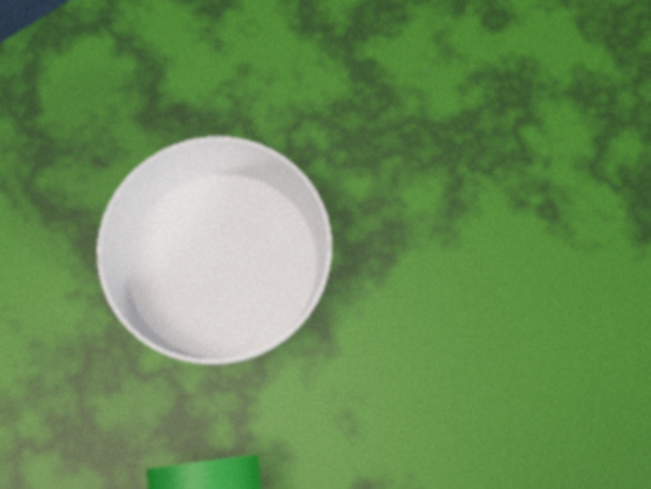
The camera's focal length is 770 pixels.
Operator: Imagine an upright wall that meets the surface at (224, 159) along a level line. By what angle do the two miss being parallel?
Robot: ~9°
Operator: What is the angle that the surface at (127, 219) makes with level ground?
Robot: ~80°
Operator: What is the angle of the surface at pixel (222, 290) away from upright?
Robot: ~90°
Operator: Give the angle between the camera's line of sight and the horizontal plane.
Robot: ~75°
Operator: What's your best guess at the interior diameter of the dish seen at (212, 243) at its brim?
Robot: ~9.7 centimetres
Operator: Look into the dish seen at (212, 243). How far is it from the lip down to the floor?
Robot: ~3.3 centimetres
